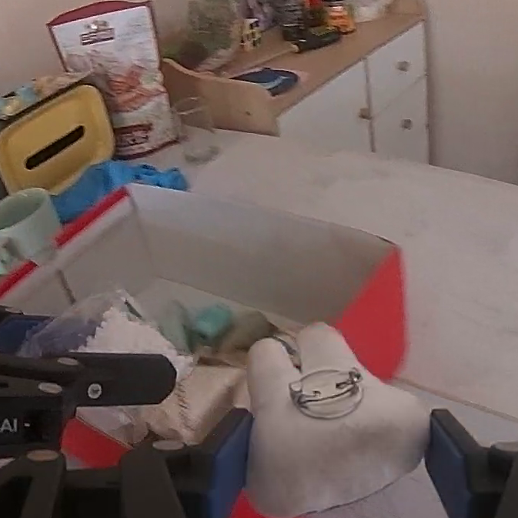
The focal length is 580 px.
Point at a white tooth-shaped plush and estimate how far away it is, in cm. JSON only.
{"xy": [305, 462], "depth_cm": 12.5}
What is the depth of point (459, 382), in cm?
42.6
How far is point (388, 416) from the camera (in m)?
0.129
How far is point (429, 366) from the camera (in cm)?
44.1
